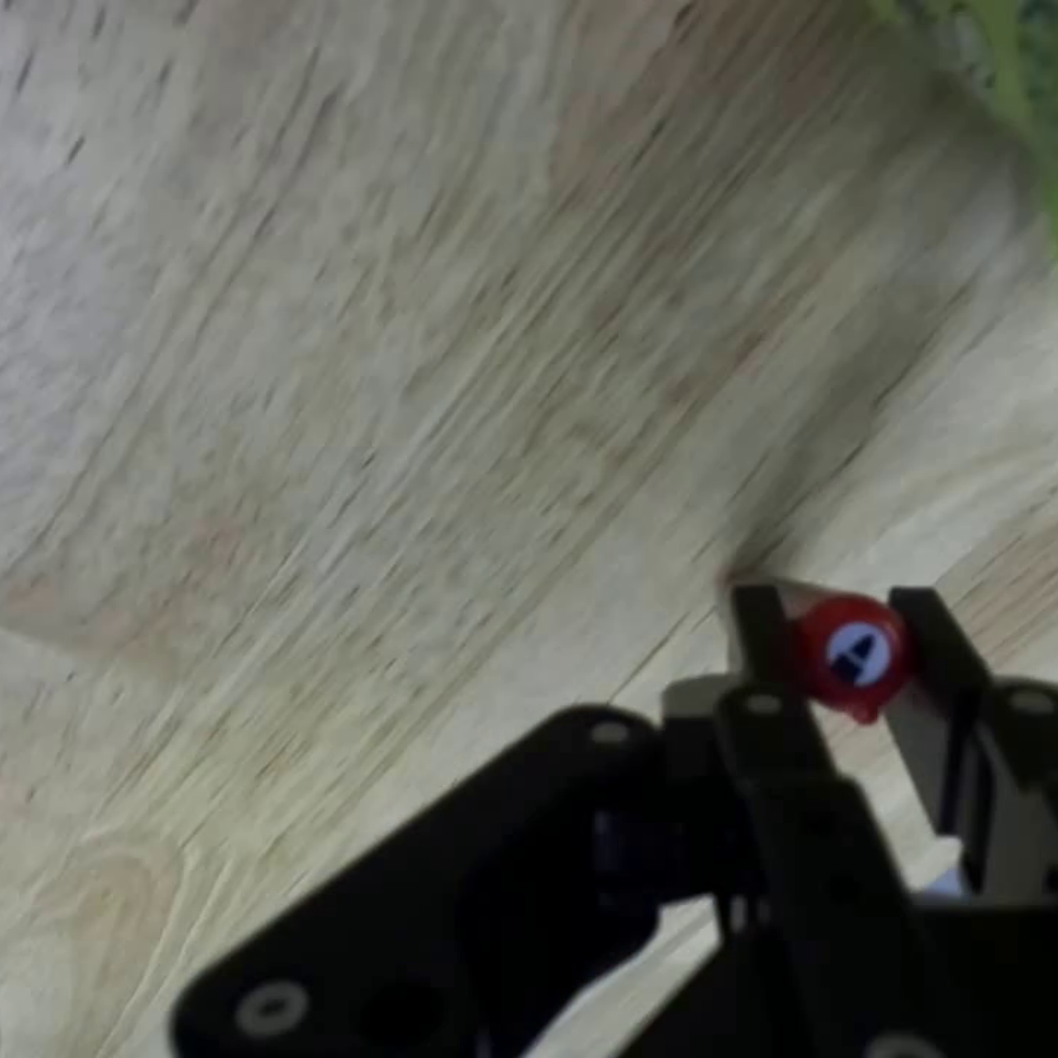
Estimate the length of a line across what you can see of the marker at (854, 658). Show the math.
True span: about 1.9 cm
Edge pixels: (847, 595), (861, 722)
Apparent span = sqrt((861 - 847)^2 + (722 - 595)^2) = 128 px
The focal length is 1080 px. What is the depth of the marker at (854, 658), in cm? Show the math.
Distance = focal length * true span / apparent span = 1080 * 1.9 / 128 = 16.0 cm
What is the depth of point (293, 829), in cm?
30.7
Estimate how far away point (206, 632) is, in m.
0.255
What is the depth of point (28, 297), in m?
0.197
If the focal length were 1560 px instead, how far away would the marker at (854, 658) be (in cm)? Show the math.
Distance = focal length * true span / apparent span = 1560 * 1.9 / 128 = 23.2 cm
